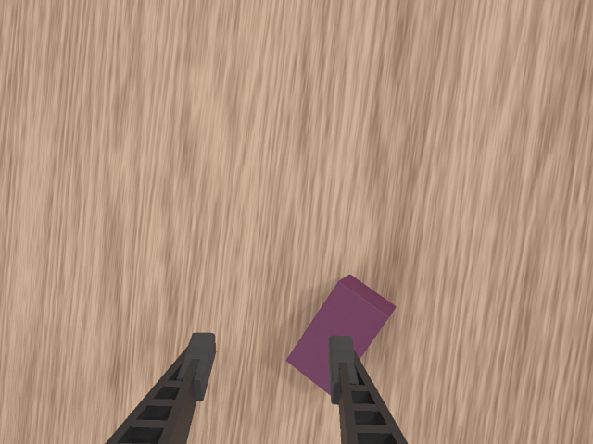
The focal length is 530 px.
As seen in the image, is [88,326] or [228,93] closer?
[228,93]

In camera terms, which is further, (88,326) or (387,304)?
(88,326)

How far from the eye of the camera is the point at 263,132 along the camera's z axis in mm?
277

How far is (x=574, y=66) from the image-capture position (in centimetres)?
23.1

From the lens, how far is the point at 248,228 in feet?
0.925

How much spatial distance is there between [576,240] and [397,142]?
0.300 feet

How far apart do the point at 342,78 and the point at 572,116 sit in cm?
10.7

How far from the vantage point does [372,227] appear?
0.261 metres

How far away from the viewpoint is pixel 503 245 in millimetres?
243

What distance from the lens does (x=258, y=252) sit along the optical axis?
28.0cm

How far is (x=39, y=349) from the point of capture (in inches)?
12.93

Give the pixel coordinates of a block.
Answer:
(340, 318)

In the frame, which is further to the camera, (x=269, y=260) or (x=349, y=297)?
(x=269, y=260)

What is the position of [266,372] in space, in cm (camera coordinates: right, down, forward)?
(-1.6, 8.1, 28.1)

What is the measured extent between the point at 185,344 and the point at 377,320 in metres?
0.118

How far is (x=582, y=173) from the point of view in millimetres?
232

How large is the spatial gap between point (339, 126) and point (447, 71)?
57mm

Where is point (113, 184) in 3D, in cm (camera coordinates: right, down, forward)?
(-10.7, -2.2, 30.7)
